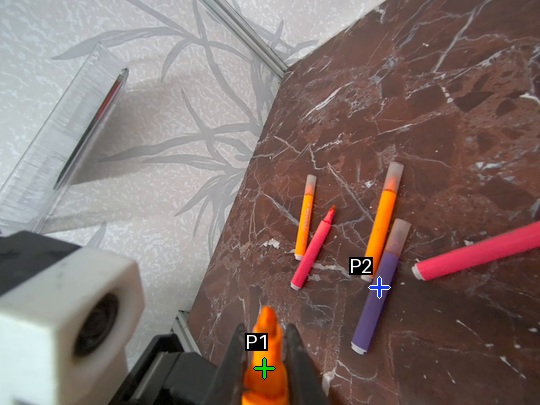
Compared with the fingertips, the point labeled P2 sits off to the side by 12.1 centimeters to the right.
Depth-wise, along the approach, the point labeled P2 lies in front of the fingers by 10.7 centimeters.
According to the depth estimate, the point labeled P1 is 6.8 centimeters from the camera.
